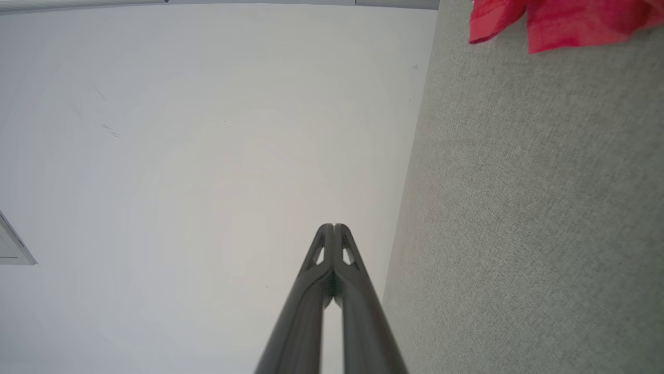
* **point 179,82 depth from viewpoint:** 52.8 centimetres
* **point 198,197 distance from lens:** 64.1 centimetres
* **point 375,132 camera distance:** 60.0 centimetres
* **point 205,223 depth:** 67.1 centimetres
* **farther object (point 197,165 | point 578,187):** point 197,165
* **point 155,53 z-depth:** 50.2 centimetres
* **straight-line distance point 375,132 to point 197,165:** 42.9 centimetres
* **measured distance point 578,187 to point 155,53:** 66.4 centimetres
